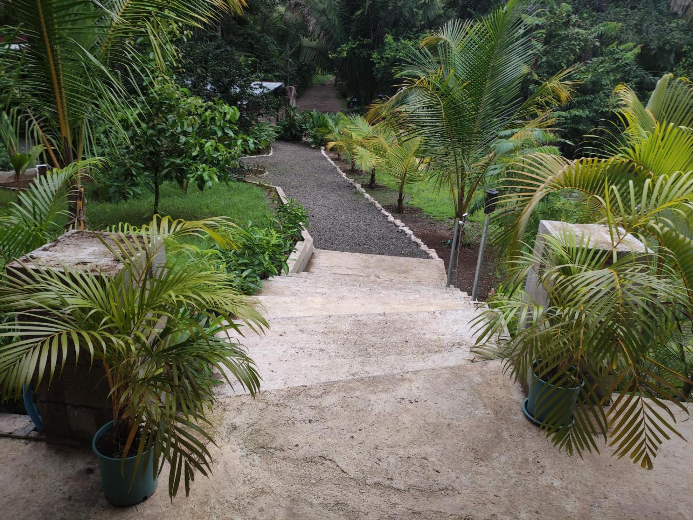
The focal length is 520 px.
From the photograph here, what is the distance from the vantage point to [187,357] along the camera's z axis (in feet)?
6.42

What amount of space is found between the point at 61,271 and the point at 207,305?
680 mm

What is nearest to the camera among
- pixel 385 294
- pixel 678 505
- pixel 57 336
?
pixel 57 336

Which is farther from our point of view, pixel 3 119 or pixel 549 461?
pixel 3 119

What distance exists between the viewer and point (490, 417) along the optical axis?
2.83m

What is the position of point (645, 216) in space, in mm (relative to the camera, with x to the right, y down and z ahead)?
(1375, -199, 2376)

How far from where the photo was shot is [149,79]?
5.83 metres

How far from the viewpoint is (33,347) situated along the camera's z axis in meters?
1.83

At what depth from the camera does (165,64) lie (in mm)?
5968

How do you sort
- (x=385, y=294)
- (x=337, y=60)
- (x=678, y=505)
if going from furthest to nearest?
(x=337, y=60) > (x=385, y=294) > (x=678, y=505)

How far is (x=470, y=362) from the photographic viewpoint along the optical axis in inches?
135

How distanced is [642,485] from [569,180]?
1.52 meters

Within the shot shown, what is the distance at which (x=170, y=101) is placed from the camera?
7.03 metres

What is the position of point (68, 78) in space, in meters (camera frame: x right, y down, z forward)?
(-1.99, -1.30, 3.69)

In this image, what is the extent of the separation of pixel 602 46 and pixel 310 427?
18192 millimetres

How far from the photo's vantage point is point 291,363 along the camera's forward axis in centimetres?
329

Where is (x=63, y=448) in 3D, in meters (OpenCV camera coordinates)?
(-1.32, 0.88, 2.41)

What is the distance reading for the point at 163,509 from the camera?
2101 mm

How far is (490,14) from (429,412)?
4.79 meters

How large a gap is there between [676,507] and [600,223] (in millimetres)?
1539

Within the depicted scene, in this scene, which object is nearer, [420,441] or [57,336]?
[57,336]

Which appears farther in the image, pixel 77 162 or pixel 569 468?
pixel 77 162

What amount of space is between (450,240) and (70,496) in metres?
7.40
